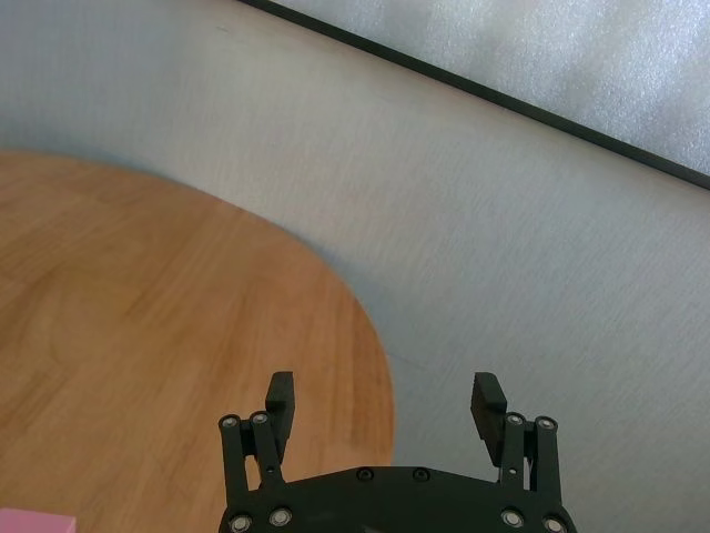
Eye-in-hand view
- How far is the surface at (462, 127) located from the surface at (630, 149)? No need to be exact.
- 17 centimeters.
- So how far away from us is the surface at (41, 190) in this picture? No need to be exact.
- 47 centimeters.
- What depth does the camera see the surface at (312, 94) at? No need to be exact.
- 51 centimeters.
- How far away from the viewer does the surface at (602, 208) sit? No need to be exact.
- 48 centimeters.
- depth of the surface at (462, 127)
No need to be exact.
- 48 centimeters.
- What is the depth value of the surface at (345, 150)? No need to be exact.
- 53 centimeters.
